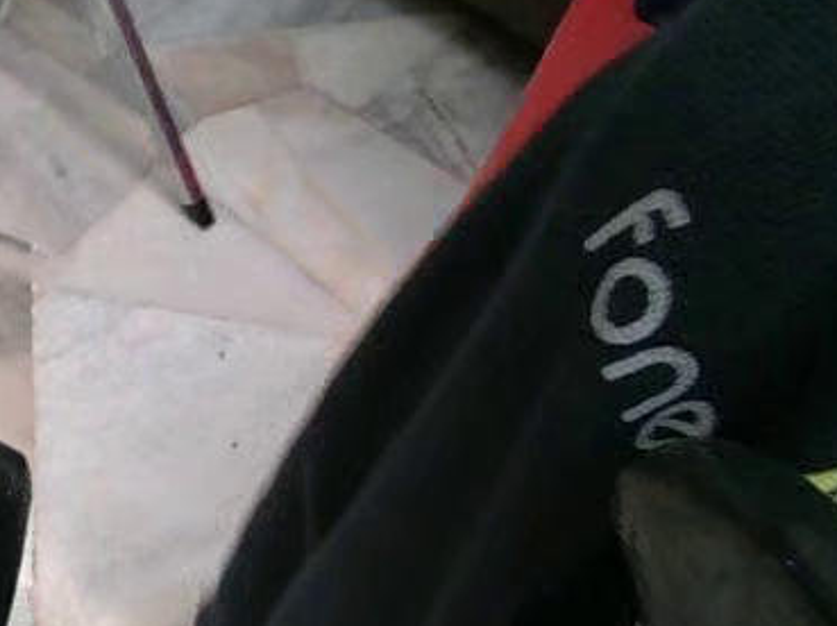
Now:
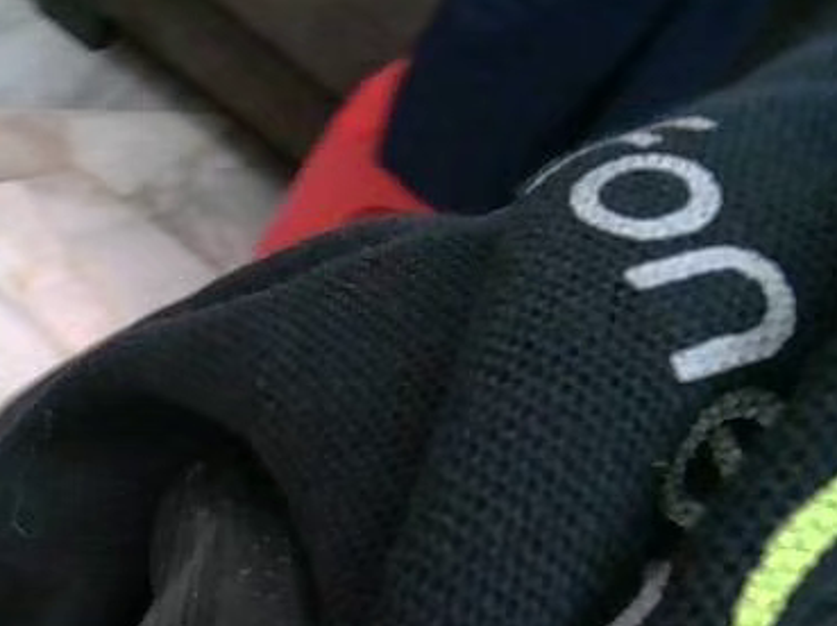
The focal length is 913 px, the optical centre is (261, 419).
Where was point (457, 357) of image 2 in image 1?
on the gripper
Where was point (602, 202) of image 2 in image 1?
on the gripper
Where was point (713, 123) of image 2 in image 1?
on the gripper
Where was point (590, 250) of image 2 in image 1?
on the gripper
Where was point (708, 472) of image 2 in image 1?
on the gripper
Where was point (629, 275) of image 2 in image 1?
moved
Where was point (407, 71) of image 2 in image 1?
out of view
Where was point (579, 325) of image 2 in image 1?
on the gripper
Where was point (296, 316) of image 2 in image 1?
on the gripper
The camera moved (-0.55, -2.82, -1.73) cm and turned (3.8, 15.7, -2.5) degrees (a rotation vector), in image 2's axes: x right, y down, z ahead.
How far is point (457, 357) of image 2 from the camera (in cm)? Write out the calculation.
In image 1: it moves with the camera, so can't triangulate
Estimated depth ≈ 6.3 cm
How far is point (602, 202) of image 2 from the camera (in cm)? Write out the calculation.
In image 1: it moves with the camera, so can't triangulate
Estimated depth ≈ 6.4 cm
